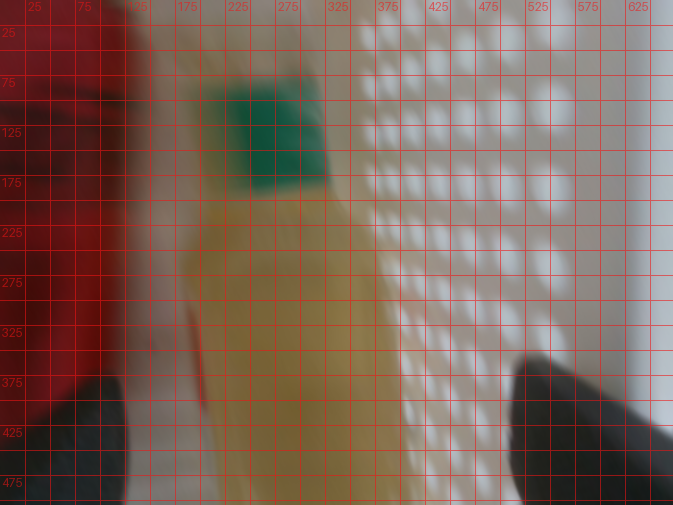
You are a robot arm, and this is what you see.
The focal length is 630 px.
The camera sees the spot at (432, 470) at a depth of 25.4 cm.
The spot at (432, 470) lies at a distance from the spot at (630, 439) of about 17.7 cm.
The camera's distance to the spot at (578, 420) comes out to 9.5 cm.
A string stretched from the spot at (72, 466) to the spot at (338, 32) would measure 18.0 cm.
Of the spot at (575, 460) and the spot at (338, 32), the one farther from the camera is the spot at (338, 32).
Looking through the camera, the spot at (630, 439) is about 8.8 cm away.
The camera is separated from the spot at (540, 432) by 10.7 cm.
